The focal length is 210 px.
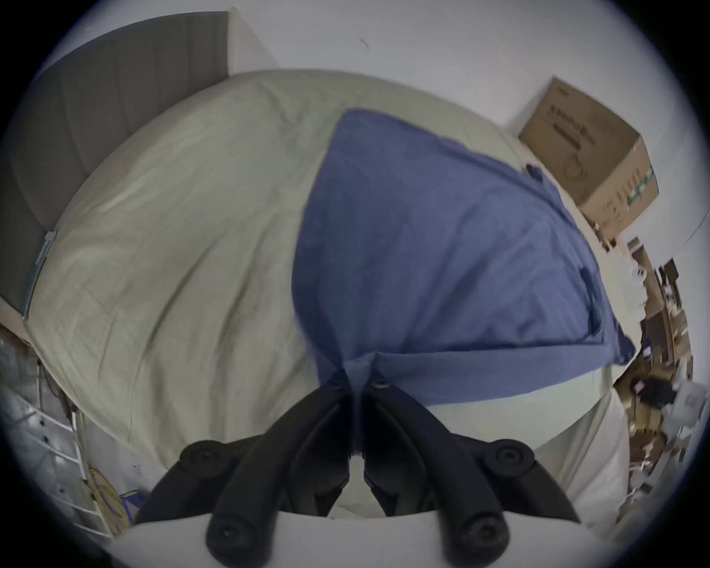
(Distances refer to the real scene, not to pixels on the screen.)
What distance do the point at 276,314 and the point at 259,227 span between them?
0.079 m

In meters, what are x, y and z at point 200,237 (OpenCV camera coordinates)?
(-0.133, -0.040, 0.150)

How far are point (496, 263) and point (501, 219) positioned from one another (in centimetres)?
8.6

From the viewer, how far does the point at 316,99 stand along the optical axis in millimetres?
342

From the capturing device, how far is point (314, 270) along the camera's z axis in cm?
16.0

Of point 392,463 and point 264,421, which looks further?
point 264,421

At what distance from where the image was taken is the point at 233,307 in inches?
5.16

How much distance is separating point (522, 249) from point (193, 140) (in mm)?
499

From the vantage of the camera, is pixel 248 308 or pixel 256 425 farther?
pixel 248 308

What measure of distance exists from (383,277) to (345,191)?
0.331 ft

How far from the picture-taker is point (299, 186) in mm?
196

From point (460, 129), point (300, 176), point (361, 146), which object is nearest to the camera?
point (300, 176)

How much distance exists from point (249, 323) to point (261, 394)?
0.155ft

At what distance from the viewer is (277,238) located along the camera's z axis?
0.534 ft

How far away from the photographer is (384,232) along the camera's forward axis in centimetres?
17.5

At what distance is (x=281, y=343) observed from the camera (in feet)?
0.424

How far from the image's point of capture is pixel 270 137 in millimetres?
237

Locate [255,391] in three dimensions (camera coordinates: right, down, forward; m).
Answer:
(-0.061, 0.066, 0.112)

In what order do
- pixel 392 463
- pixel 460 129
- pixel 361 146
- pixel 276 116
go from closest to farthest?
pixel 392 463 < pixel 361 146 < pixel 276 116 < pixel 460 129

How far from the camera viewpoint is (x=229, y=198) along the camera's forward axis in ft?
0.573

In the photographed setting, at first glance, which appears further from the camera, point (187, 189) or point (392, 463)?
point (187, 189)

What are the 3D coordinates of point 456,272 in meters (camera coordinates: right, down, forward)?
(0.088, -0.010, 0.172)

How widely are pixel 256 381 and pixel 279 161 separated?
0.739 ft
